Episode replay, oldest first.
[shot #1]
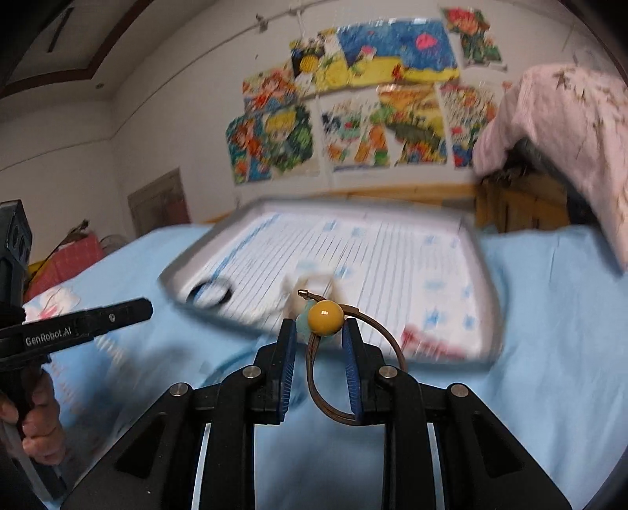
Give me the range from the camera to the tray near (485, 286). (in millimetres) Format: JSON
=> {"value_mm": 199}
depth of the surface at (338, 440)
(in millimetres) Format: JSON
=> {"value_mm": 127}
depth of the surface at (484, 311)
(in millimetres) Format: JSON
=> {"value_mm": 184}
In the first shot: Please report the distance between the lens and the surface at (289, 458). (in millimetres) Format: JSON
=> {"value_mm": 119}
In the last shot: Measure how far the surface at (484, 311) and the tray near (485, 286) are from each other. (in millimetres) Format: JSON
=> {"value_mm": 28}
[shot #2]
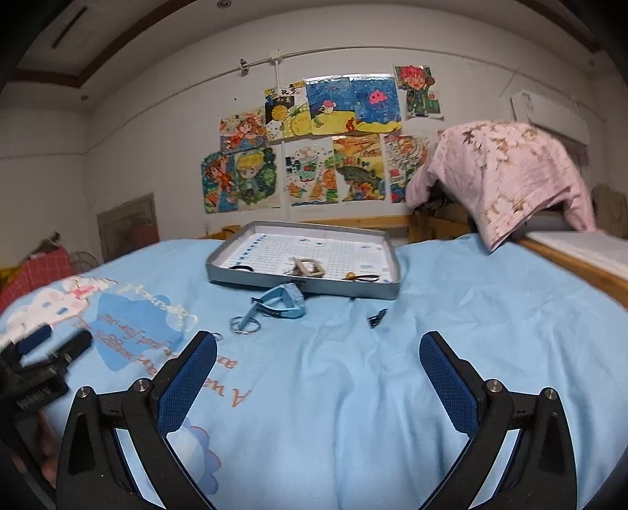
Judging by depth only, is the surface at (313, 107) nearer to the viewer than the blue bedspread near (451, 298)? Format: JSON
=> {"value": false}
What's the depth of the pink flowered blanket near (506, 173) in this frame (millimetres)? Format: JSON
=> {"value_mm": 400}
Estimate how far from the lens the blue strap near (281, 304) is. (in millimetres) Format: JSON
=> {"value_mm": 384}
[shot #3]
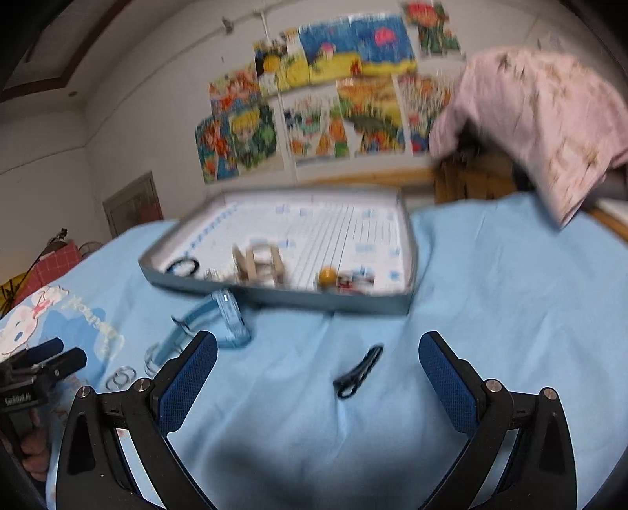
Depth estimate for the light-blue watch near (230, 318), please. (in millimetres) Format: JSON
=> {"value_mm": 211}
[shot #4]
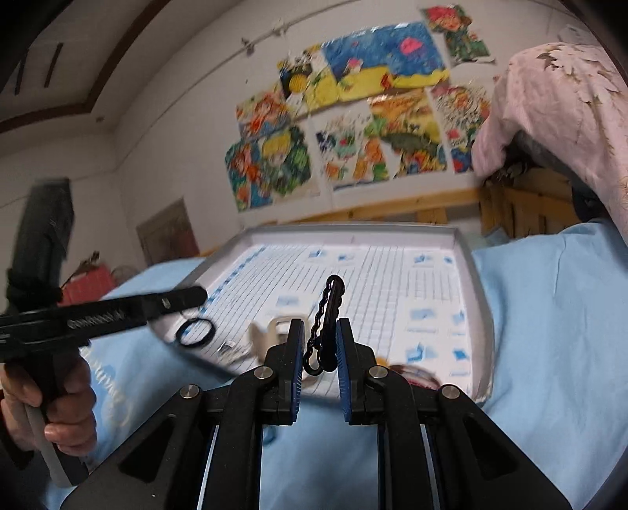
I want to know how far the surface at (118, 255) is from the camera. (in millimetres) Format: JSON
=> {"value_mm": 1823}
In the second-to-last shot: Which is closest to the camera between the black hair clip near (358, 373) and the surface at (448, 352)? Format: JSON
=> {"value": "surface at (448, 352)"}
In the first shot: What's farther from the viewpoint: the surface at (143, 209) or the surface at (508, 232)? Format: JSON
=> {"value": "surface at (143, 209)"}
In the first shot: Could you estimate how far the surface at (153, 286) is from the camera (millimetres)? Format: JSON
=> {"value_mm": 284}
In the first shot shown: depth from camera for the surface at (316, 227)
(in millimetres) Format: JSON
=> {"value_mm": 361}
